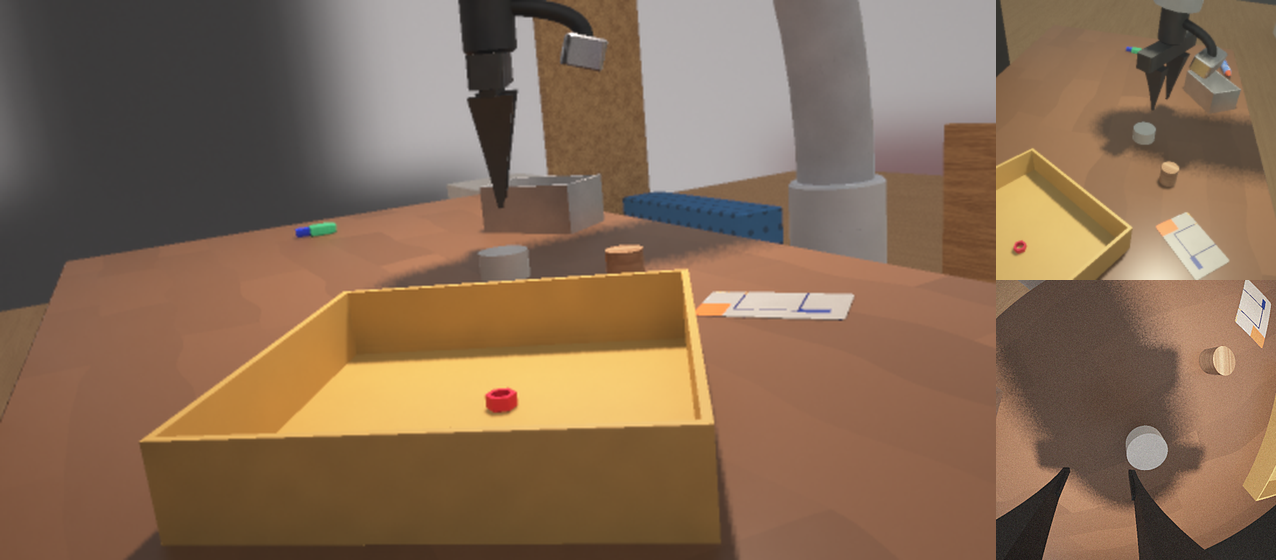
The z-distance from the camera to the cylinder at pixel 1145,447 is 14 cm.
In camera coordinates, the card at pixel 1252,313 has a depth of 13 cm.
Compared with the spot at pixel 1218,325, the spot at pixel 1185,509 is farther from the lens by 7 cm.
